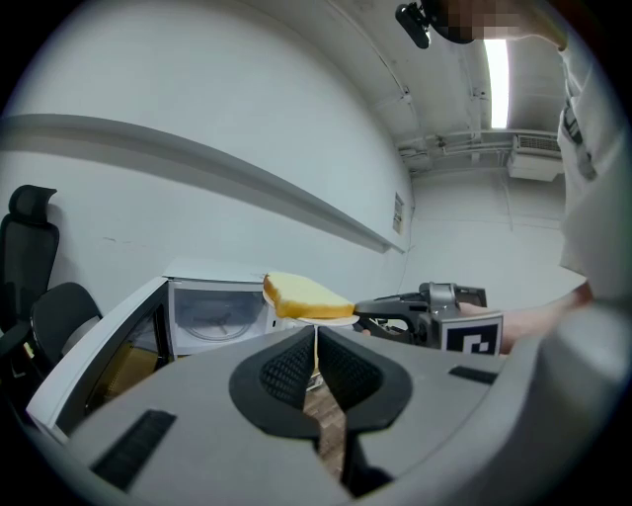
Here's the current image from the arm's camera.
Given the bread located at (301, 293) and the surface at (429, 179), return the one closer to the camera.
bread located at (301, 293)
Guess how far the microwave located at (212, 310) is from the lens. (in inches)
21.0
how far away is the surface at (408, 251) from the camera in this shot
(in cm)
258.6
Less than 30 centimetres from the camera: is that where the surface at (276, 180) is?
No.
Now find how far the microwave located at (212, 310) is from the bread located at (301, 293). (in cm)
57.6
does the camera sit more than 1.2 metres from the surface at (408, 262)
Yes.
